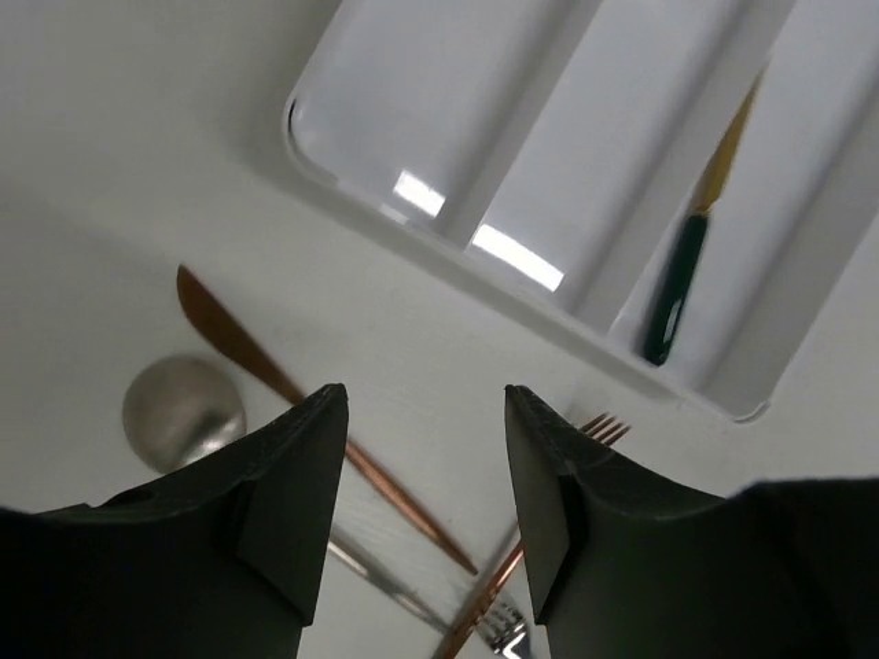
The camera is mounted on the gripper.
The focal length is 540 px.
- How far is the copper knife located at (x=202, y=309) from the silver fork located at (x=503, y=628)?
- ~23.9 centimetres
